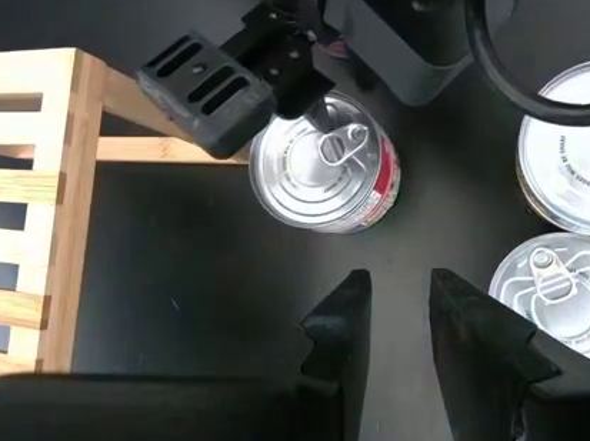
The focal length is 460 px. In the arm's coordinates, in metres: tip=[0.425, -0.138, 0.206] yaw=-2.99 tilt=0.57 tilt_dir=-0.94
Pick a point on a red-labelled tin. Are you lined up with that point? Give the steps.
Red-labelled tin: pixel (323, 169)
Where the gripper would land: (466, 287)
Offset right in the picture: about -0.076 m
Offset up in the picture: about 0.071 m
Picture right, in the arm's axes = (cos(yaw), sin(yaw)) = (cos(-2.99), sin(-2.99)) = (-0.989, -0.151)
Picture up, in the arm's axes = (-sin(yaw), cos(yaw)) = (0.151, -0.989)
Move = offset right * picture right + offset up * picture up = -0.076 * (-0.989, -0.151) + 0.071 * (0.151, -0.989) = (0.086, -0.059) m
Goal = tip + move = (0.425, -0.138) + (0.086, -0.059) = (0.511, -0.197) m
Length of the move = sqrt(0.086^2 + (-0.059)^2) = 0.104 m
Lined up (within 0.02 m)? 0.104 >= 0.02, so no
